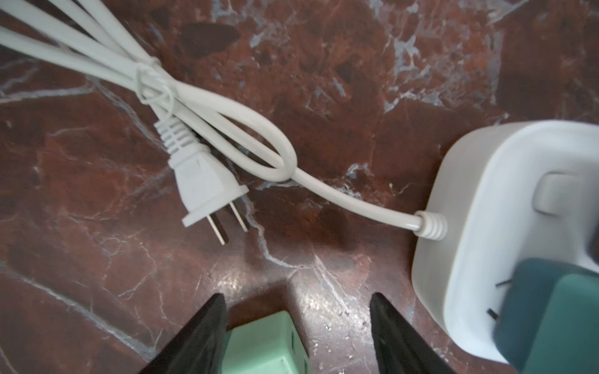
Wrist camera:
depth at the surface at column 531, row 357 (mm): 73
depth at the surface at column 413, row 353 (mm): 61
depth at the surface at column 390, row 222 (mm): 97
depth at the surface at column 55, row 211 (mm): 113
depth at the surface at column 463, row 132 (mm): 106
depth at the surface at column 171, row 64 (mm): 102
